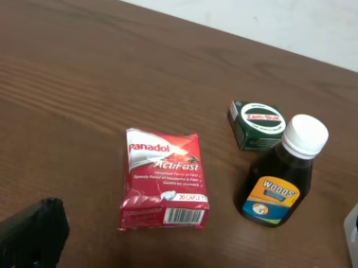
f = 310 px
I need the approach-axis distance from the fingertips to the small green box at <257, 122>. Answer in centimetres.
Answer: approximately 24.2 centimetres
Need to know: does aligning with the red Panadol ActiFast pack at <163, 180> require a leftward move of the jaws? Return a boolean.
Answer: true
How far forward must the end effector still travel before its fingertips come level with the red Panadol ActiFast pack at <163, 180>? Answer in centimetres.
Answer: approximately 12.6 centimetres
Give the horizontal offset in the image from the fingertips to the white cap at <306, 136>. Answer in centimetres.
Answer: 7.4 centimetres right
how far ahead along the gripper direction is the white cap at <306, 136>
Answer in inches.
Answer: approximately 4.7 inches
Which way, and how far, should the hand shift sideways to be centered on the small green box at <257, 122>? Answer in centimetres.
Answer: 6.2 centimetres right
